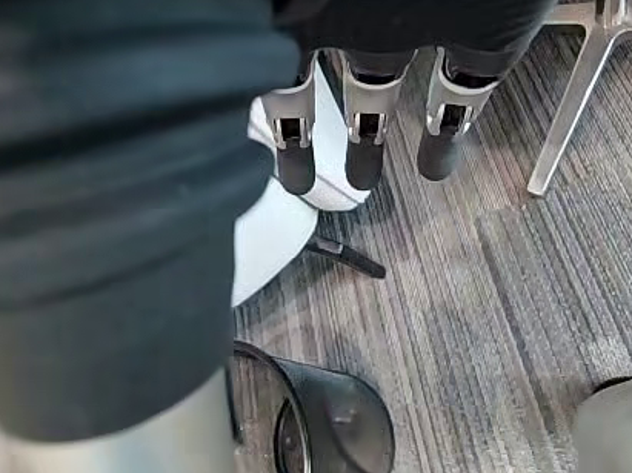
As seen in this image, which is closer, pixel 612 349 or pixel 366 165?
pixel 366 165

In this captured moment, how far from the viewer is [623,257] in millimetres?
525

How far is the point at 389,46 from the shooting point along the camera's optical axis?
81 millimetres

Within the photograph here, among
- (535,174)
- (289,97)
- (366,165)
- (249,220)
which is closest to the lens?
(289,97)

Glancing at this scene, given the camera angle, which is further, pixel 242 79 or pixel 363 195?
pixel 363 195

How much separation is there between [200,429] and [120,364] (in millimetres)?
19

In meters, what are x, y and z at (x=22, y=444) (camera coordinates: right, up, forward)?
(-0.039, -0.028, 0.067)

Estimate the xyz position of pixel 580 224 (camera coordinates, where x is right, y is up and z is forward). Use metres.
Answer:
(0.327, 0.014, 0.559)

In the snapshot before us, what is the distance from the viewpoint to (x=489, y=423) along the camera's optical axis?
560 millimetres

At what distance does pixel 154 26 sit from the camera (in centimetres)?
5.0

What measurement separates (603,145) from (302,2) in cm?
63.1

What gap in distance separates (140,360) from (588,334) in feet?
1.892

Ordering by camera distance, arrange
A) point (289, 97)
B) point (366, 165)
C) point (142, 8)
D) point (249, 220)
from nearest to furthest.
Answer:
point (142, 8) → point (289, 97) → point (366, 165) → point (249, 220)

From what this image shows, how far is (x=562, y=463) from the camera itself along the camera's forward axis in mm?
510

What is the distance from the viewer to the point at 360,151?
0.500 ft

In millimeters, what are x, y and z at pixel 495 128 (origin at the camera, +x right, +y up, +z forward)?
(261, 158, 653)

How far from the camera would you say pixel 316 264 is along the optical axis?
0.762 meters

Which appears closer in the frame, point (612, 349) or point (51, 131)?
point (51, 131)

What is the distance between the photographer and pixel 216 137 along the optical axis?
0.062 meters

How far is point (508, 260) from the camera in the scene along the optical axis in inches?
23.47

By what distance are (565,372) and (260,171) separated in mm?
570

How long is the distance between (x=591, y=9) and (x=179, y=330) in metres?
0.675
